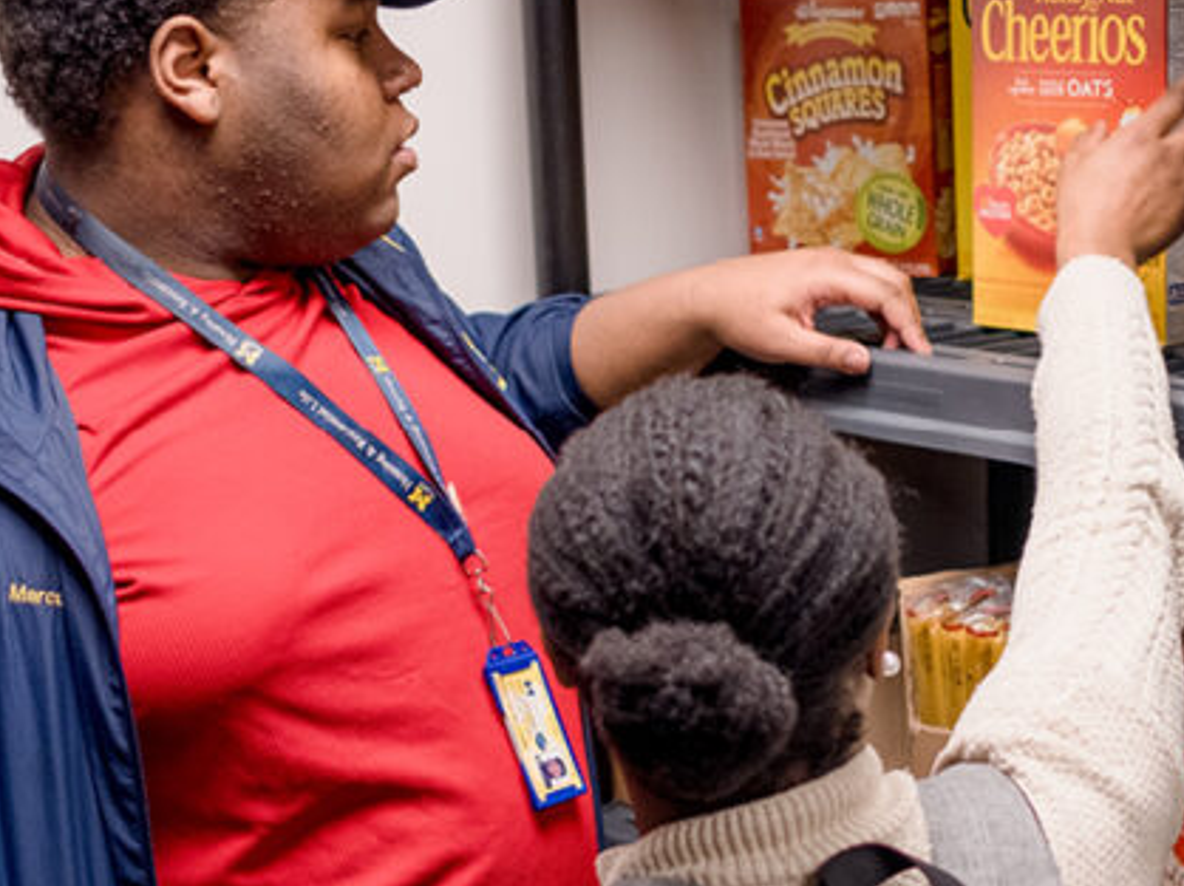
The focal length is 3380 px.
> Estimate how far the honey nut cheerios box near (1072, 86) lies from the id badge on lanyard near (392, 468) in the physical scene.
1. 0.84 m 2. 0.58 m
2
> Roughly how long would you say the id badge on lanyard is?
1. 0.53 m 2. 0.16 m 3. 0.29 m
1
